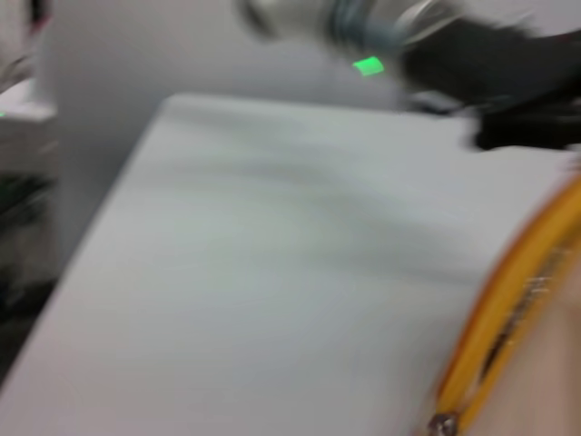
Prompt: The spot at pixel (x=277, y=295) and the spot at pixel (x=163, y=401): which one is nearer to the camera?
Response: the spot at pixel (x=163, y=401)

Prompt: How much distance separates the camera from the spot at pixel (x=247, y=236)? No need to be exact. Spell it out.
Response: four hundred ninety-nine millimetres

Prompt: How far is the spot at pixel (x=76, y=336) away from the spot at pixel (x=247, y=236)? No need to be exact. Spell it out.
Response: one hundred seventy-eight millimetres

Prompt: how far between the spot at pixel (x=190, y=160) and the spot at pixel (x=277, y=295)
No need to be exact. Spell it out.
Response: two hundred fifty millimetres

